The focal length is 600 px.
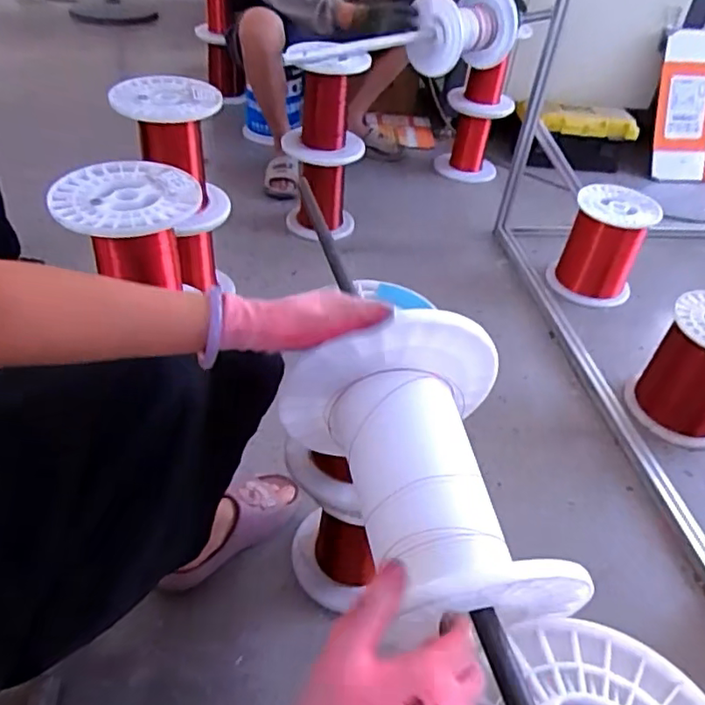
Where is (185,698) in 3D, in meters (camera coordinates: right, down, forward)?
(-0.218, 0.452, 0.784)

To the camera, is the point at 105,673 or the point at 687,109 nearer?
the point at 105,673

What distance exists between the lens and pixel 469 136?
194.4cm

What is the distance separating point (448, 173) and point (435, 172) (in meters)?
0.045

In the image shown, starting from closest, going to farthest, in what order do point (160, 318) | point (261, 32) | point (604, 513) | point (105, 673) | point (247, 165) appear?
1. point (160, 318)
2. point (105, 673)
3. point (604, 513)
4. point (261, 32)
5. point (247, 165)

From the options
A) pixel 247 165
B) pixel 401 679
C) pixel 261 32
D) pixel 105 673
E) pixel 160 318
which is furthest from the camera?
pixel 247 165

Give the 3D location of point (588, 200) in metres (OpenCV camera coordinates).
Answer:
(0.571, -0.367, 1.451)

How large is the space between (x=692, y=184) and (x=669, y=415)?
1241mm

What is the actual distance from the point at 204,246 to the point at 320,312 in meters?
0.906

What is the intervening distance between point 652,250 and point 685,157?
588 mm

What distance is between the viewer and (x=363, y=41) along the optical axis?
4.748 feet

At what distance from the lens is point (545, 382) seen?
129.7cm

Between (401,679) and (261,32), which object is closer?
(401,679)

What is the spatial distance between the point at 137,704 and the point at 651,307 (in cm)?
144.6

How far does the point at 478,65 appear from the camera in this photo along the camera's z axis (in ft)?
5.651

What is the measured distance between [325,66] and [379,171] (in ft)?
2.125

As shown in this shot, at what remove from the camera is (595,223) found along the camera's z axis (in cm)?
141.7

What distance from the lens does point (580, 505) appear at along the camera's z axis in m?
1.051

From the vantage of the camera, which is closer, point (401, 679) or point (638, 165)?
point (401, 679)

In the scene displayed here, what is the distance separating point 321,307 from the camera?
49.4 centimetres

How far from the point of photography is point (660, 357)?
3.762 feet

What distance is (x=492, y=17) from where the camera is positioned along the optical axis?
1.608 m

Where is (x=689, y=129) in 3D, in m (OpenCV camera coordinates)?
(1.185, -0.785, 2.105)
